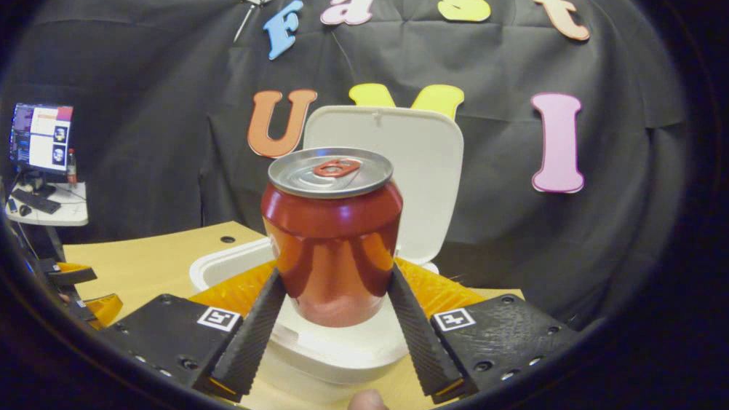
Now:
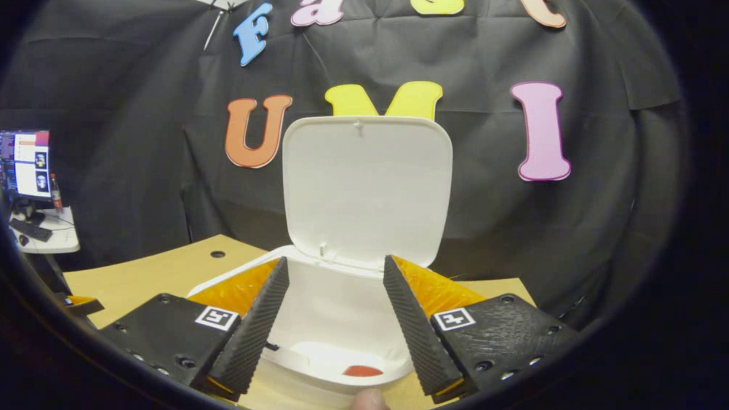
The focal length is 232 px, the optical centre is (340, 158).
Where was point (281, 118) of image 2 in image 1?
[305, 112]
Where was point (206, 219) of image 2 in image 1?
[220, 205]
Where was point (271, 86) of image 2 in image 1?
[297, 80]
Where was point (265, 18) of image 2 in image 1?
[296, 15]
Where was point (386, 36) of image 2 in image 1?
[412, 38]
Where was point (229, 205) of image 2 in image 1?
[245, 193]
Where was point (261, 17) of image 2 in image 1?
[291, 14]
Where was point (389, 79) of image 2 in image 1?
[413, 81]
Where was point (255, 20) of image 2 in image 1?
[286, 16]
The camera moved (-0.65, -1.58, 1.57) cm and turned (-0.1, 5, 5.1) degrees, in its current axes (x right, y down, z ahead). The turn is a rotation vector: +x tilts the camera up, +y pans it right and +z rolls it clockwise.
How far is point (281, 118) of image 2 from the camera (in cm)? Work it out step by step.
Match in image 1: (305, 112)
Lens distortion: too large to triangulate
Depth ≈ 79.6 cm
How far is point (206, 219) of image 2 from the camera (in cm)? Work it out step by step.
Match in image 1: (220, 205)
Lens distortion: too large to triangulate
Depth ≈ 92.7 cm
